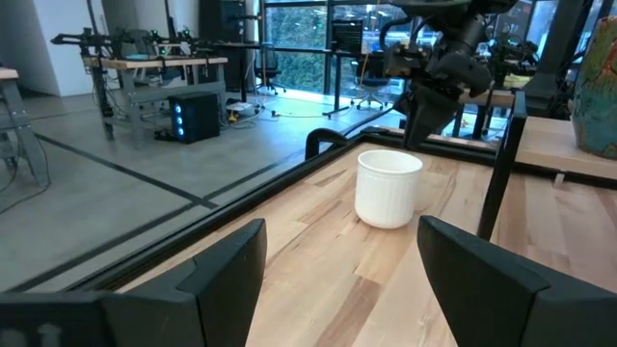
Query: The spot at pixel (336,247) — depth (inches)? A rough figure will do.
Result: ~16 in
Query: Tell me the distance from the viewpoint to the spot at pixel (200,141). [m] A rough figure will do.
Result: ~3.42 m
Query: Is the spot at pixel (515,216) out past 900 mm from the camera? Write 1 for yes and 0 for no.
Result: 0
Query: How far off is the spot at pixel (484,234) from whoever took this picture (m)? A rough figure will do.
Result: ~0.35 m
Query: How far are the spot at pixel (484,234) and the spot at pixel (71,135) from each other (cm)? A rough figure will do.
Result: ~423 cm
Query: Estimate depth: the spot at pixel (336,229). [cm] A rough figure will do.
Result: ~43 cm
